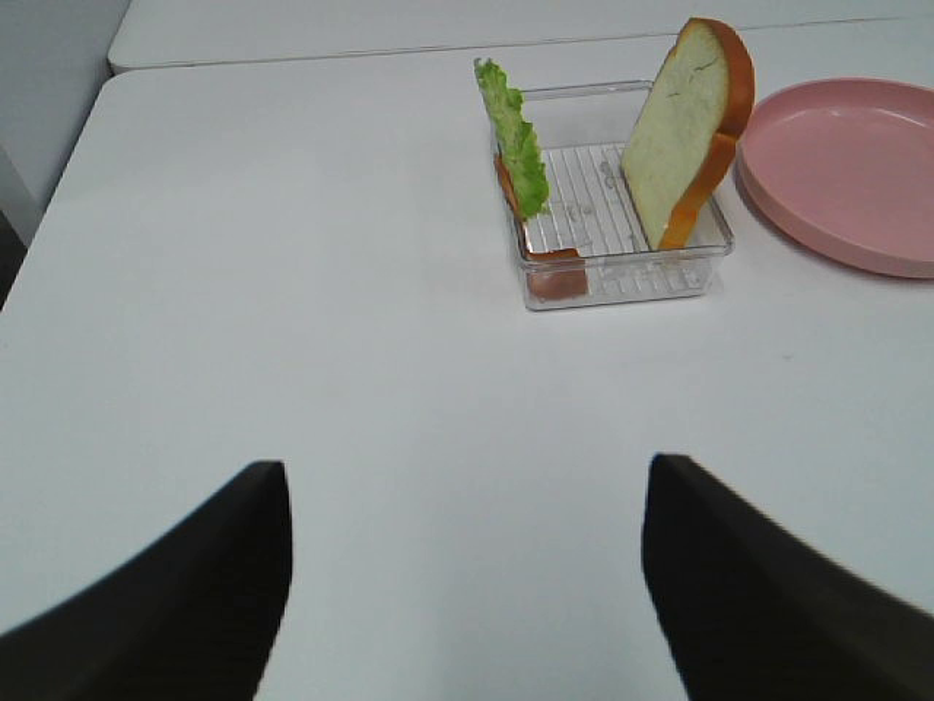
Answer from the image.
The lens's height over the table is 0.359 m.
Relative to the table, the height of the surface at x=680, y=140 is 0.075 m.
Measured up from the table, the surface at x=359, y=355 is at 0.000 m.
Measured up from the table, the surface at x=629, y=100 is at 0.038 m.
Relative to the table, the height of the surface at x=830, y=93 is 0.022 m.
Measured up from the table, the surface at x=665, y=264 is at 0.036 m.
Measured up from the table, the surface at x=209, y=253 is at 0.000 m.
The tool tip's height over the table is 0.246 m.
